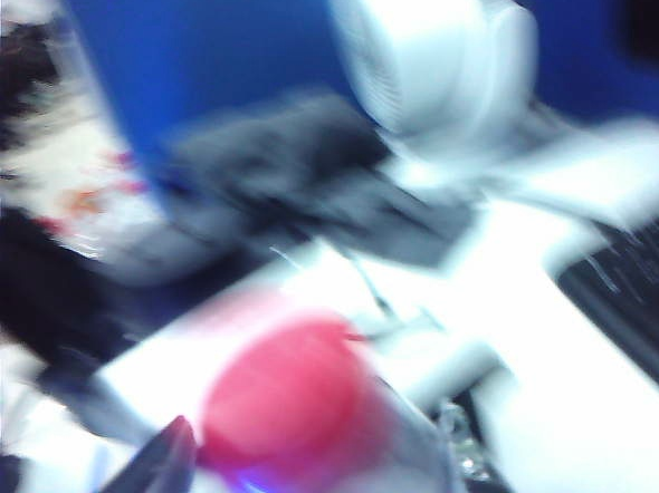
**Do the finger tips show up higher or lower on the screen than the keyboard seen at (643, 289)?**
lower

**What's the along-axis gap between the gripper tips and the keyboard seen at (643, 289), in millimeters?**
207 millimeters

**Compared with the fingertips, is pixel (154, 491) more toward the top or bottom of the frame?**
bottom

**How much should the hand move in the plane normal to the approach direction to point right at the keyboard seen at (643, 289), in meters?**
0.190 meters to the right, 0.132 meters down

